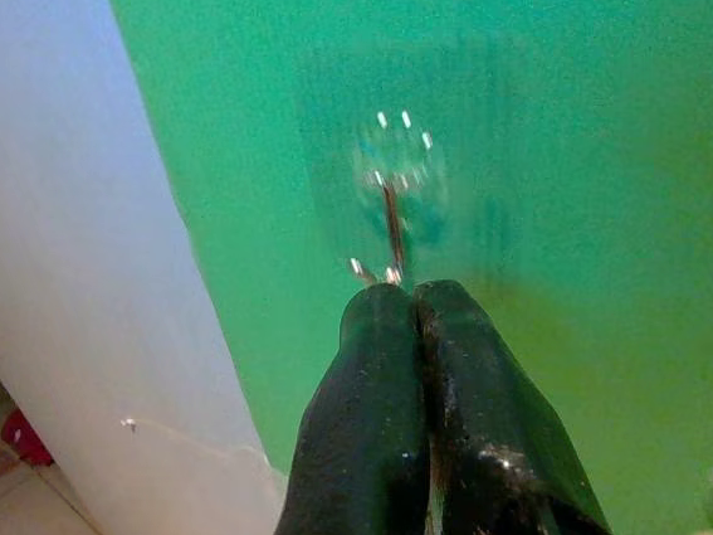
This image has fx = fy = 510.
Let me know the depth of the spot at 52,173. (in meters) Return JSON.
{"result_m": 0.260}
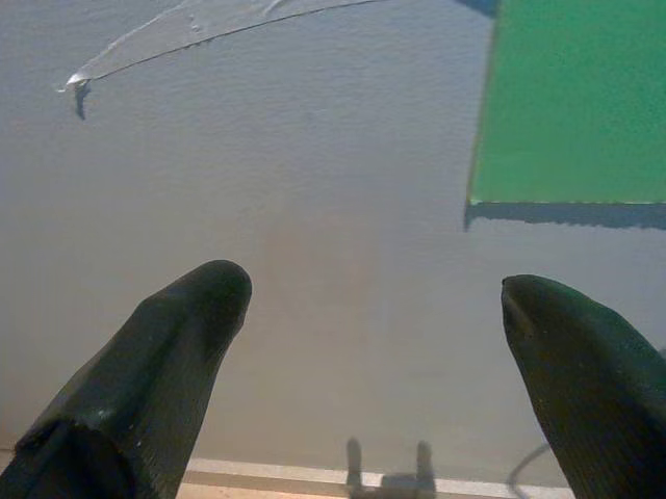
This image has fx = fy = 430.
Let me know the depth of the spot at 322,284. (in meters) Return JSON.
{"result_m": 0.284}
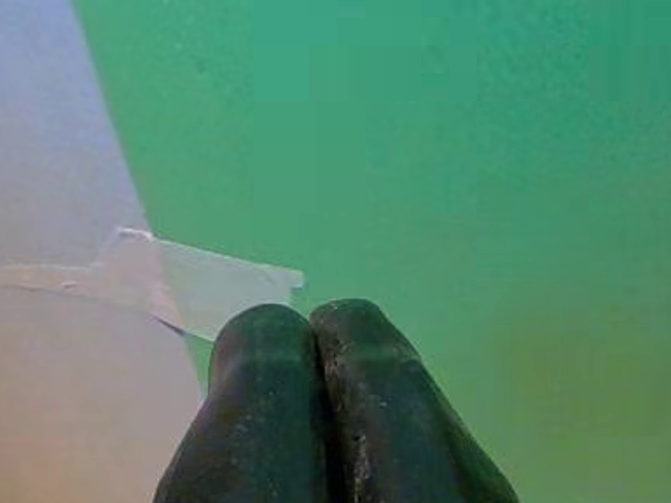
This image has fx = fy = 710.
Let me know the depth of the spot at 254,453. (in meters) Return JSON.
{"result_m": 0.062}
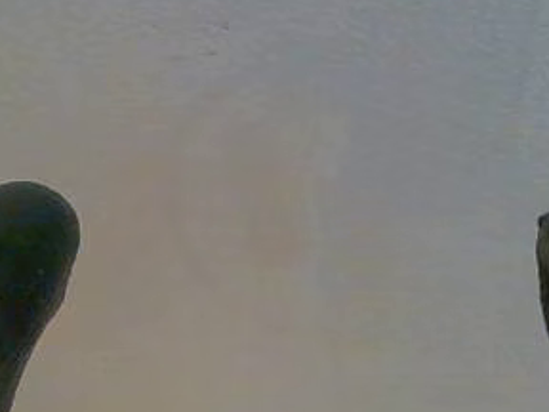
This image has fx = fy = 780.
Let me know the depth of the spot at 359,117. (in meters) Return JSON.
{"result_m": 0.258}
